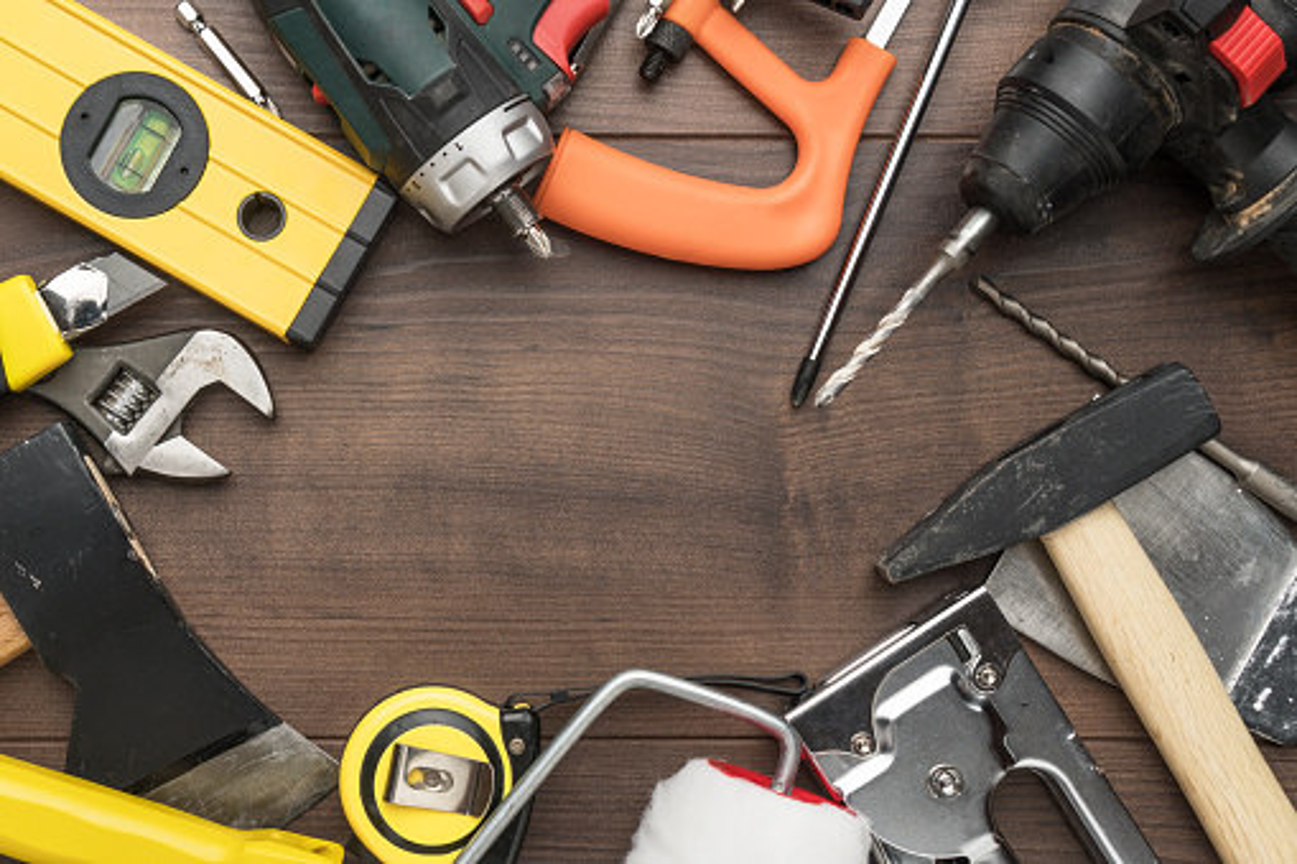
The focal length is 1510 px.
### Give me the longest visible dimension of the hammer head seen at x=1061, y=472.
114 millimeters

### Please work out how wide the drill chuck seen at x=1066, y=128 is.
46 millimeters

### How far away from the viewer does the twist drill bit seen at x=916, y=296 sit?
477 millimeters

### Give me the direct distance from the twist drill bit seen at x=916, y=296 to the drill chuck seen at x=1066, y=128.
68 millimeters

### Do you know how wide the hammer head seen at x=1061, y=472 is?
28 millimeters

